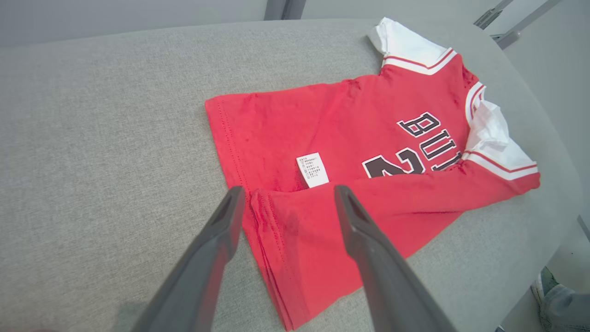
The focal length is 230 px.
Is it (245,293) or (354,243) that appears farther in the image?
(245,293)

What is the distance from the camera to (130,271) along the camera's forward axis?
0.167 m

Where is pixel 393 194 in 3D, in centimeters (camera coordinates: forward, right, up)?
(23.8, 10.3, -3.3)

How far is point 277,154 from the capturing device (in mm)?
223

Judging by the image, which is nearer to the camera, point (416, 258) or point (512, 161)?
point (416, 258)

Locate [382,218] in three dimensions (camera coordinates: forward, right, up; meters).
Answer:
(0.232, 0.089, -0.056)

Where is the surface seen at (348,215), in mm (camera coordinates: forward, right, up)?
(84, 20, -19)

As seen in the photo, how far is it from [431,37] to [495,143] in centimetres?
26.1

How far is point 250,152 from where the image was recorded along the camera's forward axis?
0.219 m

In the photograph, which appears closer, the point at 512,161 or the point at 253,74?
the point at 253,74

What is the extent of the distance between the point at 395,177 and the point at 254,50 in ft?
0.736

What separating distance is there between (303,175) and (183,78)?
0.536ft

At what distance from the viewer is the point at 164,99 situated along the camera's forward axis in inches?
8.81

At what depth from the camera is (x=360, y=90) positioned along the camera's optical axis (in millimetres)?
280

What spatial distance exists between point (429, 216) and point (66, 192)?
1.125 feet

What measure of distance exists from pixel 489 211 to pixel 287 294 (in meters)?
0.295

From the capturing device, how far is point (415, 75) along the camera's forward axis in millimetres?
325

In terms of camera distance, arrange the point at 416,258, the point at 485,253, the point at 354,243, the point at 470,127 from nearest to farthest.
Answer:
the point at 354,243 → the point at 416,258 → the point at 485,253 → the point at 470,127

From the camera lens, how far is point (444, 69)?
0.356 metres

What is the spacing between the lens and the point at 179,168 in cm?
20.2

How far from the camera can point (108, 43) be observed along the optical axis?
238mm

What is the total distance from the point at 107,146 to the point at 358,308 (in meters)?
0.266

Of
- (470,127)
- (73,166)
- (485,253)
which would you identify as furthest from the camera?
(470,127)
